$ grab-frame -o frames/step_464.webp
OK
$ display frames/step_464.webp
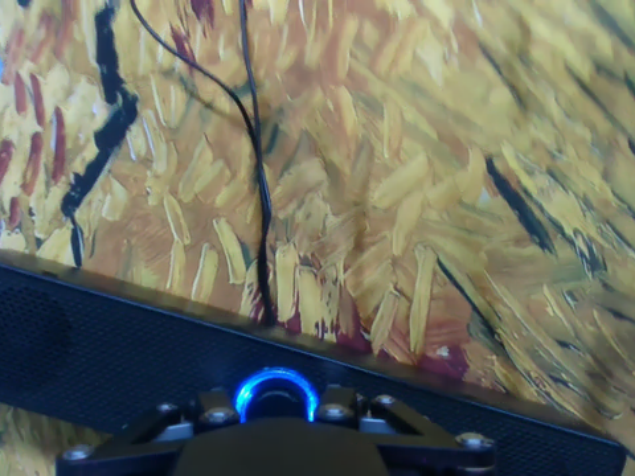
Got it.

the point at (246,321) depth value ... 28.9 cm
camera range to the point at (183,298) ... 30.0 cm
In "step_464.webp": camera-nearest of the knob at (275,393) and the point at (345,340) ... The knob at (275,393)
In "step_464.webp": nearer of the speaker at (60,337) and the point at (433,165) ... The speaker at (60,337)
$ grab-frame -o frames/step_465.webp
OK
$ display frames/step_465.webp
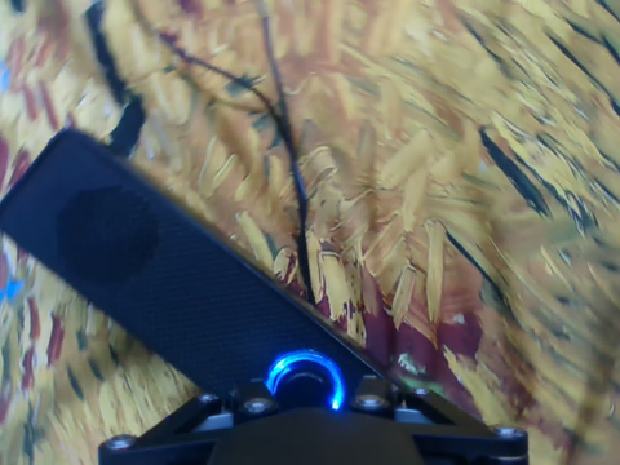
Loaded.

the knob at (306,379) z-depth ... 27.0 cm
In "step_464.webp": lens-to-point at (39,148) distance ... 29.9 cm
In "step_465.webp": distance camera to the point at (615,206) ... 34.3 cm
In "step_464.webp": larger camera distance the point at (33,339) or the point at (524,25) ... The point at (524,25)
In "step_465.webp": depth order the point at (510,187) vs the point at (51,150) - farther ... The point at (510,187)
